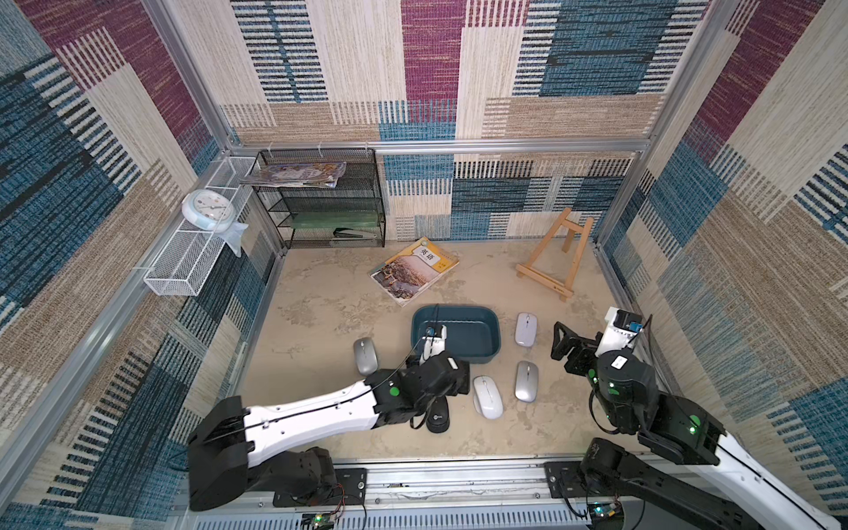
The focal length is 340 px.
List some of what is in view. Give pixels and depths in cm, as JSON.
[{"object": "white round clock", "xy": [213, 211], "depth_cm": 76.6}, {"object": "black stapler on shelf", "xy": [339, 232], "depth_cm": 110.8}, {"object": "black wire mesh shelf", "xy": [349, 214], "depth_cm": 113.8}, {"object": "magazine on shelf top", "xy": [323, 174], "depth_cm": 88.7}, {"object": "small wooden easel", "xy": [536, 276], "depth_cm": 106.5}]
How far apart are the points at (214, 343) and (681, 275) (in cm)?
124.1
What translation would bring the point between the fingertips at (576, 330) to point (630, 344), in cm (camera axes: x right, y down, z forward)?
3.0, 0.2, -13.5
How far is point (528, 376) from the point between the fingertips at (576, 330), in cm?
25.5
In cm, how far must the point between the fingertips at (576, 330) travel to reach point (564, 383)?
28.4
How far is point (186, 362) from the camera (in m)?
0.783
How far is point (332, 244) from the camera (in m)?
1.091
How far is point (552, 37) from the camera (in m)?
0.760
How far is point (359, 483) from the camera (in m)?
0.750
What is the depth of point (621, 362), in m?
0.486
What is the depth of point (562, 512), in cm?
71.9
